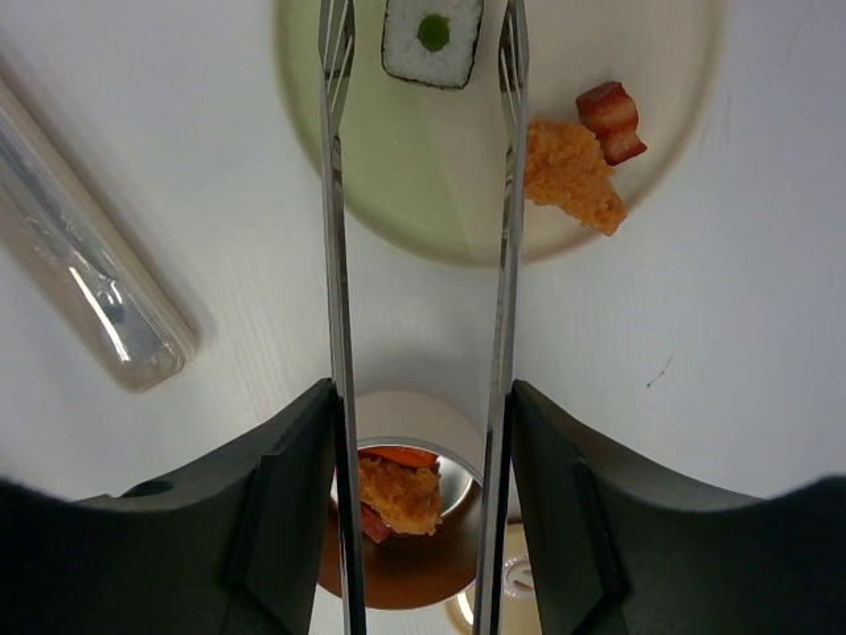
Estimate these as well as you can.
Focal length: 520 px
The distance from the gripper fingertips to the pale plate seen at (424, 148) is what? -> Measured at the fingertips, my distance to the pale plate seen at (424, 148) is 153 mm.
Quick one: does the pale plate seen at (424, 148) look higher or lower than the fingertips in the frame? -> In the frame, the pale plate seen at (424, 148) appears higher than the fingertips.
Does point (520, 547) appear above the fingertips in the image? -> No.
